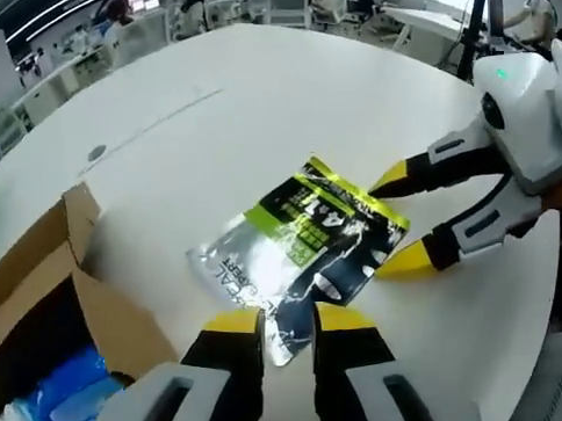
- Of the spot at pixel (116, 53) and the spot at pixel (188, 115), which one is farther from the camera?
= spot at pixel (116, 53)
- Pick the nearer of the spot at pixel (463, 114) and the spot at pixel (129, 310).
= spot at pixel (129, 310)
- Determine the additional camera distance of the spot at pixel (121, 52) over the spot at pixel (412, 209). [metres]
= 0.973
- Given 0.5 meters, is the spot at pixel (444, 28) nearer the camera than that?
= No.
